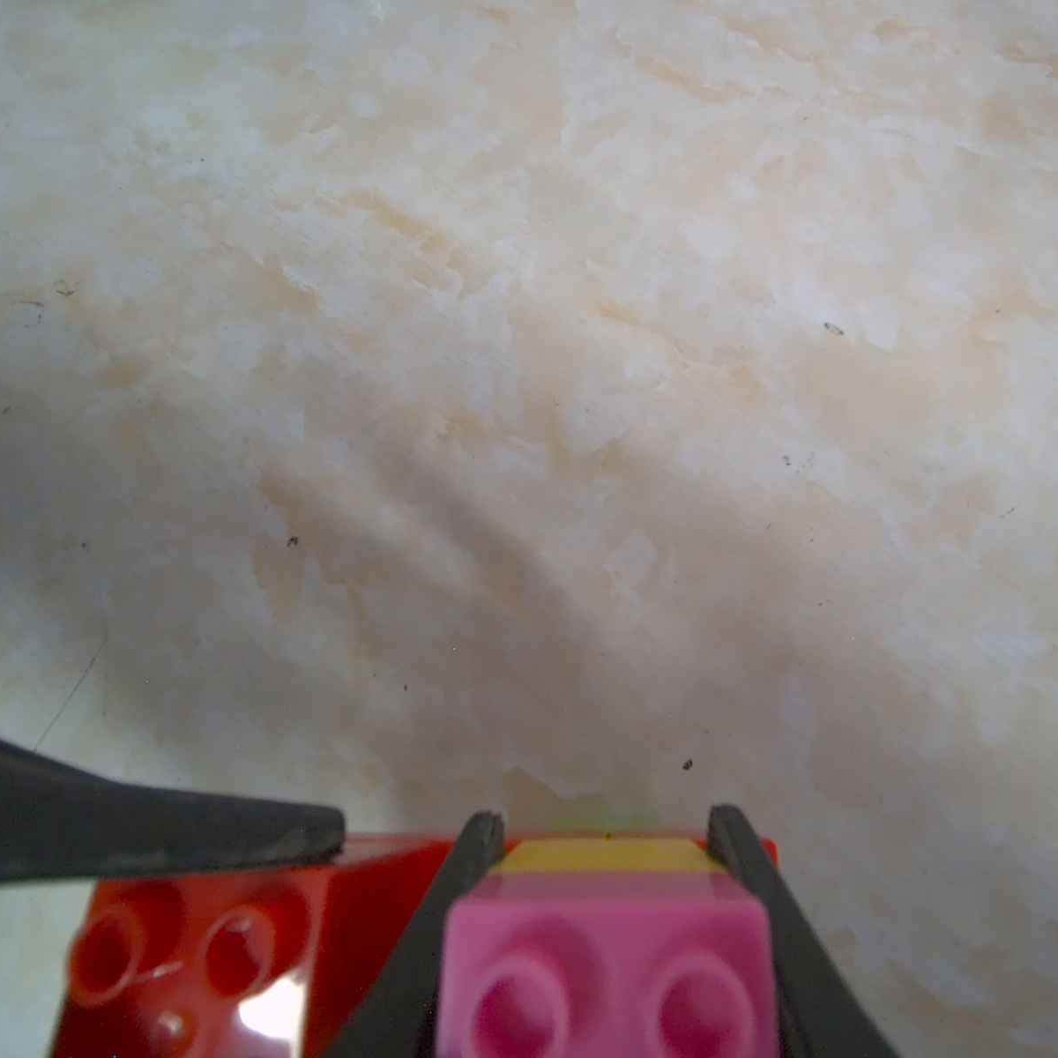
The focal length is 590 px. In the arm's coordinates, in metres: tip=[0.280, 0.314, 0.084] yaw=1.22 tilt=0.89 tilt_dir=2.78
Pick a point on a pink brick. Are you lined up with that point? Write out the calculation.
Pink brick: at (608, 972)
Going straight down, the gripper lands at: (611, 847)
Gap right in the picture: about 0.000 m
Gap up in the picture: about -0.008 m
Picture right, in the arm's axes = (cos(yaw), sin(yaw)) = (cos(1.22), sin(1.22)) = (0.344, 0.939)
Picture up, in the arm's axes = (-sin(yaw), cos(yaw)) = (-0.939, 0.344)
Move = gap right * picture right + gap up * picture up = 0.000 * (0.344, 0.939) + (-0.008) * (-0.939, 0.344) = (0.008, -0.003) m
New position = tip + move = (0.280, 0.314) + (0.008, -0.003) = (0.288, 0.311) m
Distance to move = sqrt(0.008^2 + (-0.003)^2) = 0.009 m
Lined up (within 0.02 m)? 0.009 < 0.02, so yes
